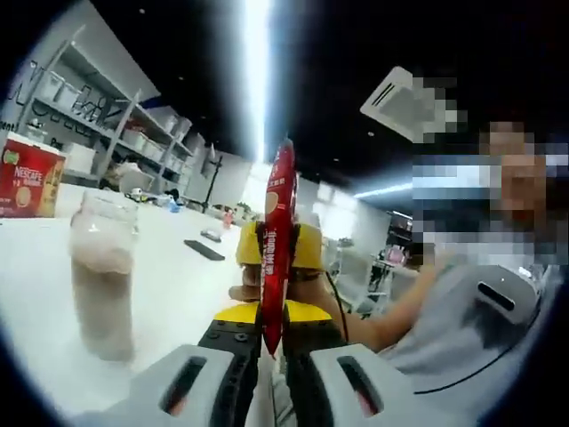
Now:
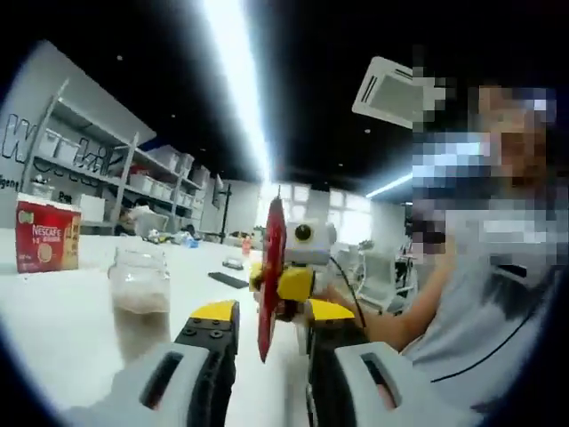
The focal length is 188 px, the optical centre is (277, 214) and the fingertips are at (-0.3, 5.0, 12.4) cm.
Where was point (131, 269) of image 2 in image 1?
[96, 218]
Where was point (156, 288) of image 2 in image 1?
[119, 243]
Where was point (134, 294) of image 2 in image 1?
[96, 248]
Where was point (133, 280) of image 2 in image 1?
[97, 231]
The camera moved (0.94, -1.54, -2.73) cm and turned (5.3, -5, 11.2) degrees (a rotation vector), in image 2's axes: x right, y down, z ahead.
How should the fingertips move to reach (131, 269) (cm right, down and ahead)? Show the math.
Same point in image 1: (96, 218)
Lens distortion: too large to triangulate
Depth by eye ≈ 14.1 cm
Right of the camera ≈ -14.8 cm
Down from the camera ≈ 5.5 cm
Offset = (right, down, depth) - fingertips = (-14.8, 5.5, 14.1) - (-0.3, 5.0, 12.4) = (-14.5, 0.5, 1.7) cm
Is that point where the fingertips would close? no
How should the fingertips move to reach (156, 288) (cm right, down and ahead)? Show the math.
Same point in image 1: (119, 243)
Lens distortion: too large to triangulate
Depth by eye ≈ 15.1 cm
Right of the camera ≈ -12.4 cm
Down from the camera ≈ 7.5 cm
Offset = (right, down, depth) - fingertips = (-12.4, 7.5, 15.1) - (-0.3, 5.0, 12.4) = (-12.1, 2.5, 2.7) cm
Is that point where the fingertips would close? no
